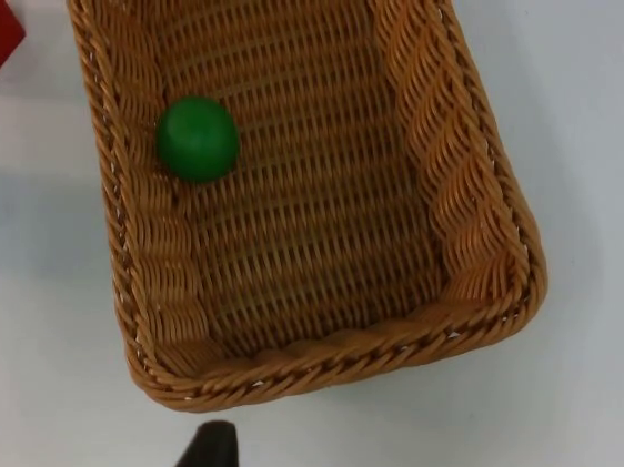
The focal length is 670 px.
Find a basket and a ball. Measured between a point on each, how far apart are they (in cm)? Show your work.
Basket: pixel (470, 199), depth ~ 33.0 cm
Ball: pixel (198, 136), depth ~ 34.4 cm
Offset in the image plane ~ 13.8 cm
Depth offset = 34.4 - 33.0 = 1.4 cm
Straight-line distance = sqrt(offset in the image plane**2 + depth offset**2) = sqrt(13.8**2 + 1.4**2) = 13.9 cm
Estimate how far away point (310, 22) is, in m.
0.402
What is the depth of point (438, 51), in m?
0.342
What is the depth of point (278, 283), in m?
0.359
